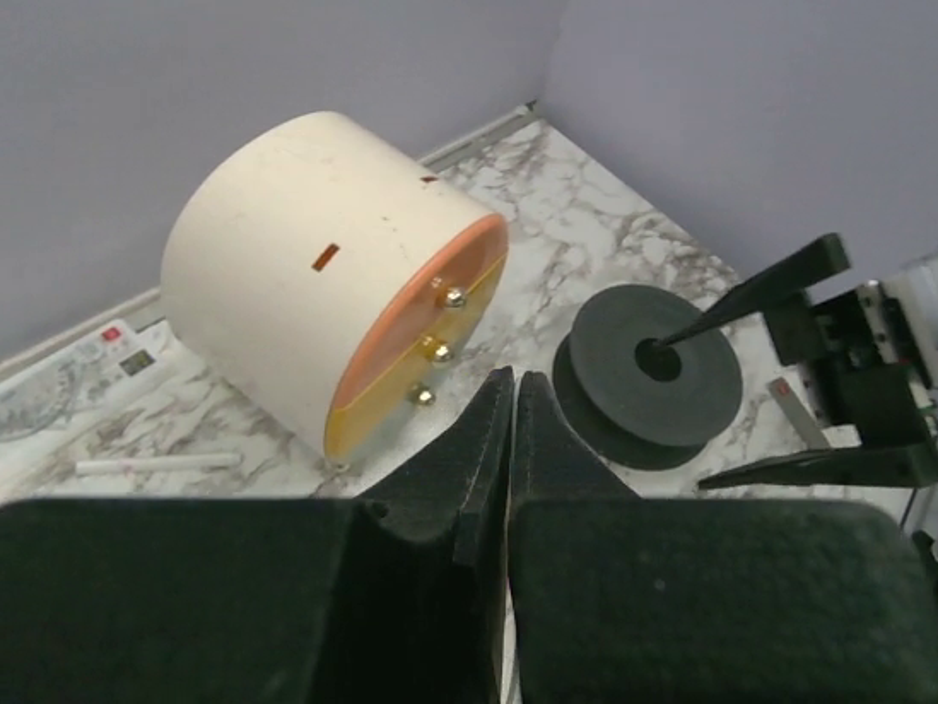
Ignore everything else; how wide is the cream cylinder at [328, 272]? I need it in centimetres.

22.5 centimetres

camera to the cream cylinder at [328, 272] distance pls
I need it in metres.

0.449 metres

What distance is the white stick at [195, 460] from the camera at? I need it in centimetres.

57.6 centimetres

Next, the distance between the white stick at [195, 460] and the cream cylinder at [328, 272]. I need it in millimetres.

257 millimetres

